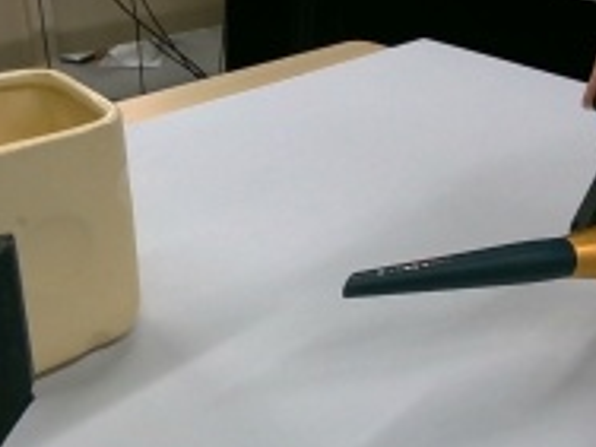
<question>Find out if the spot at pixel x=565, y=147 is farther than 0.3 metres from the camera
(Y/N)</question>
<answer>Y</answer>
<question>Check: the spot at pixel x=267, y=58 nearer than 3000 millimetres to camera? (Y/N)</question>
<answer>Y</answer>
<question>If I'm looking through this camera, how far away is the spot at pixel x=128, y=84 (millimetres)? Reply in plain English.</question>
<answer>The distance between the lens and the spot at pixel x=128, y=84 is 2298 millimetres.</answer>
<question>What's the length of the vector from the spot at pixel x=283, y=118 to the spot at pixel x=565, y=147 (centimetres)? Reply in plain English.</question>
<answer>The distance from the spot at pixel x=283, y=118 to the spot at pixel x=565, y=147 is 22.2 centimetres.</answer>
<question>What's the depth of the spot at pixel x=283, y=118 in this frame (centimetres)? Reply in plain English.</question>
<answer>The spot at pixel x=283, y=118 appears at a camera distance of 55.8 centimetres.</answer>
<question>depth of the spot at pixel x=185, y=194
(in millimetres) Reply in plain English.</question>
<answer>From the viewpoint of this photo, the spot at pixel x=185, y=194 is 440 millimetres away.</answer>
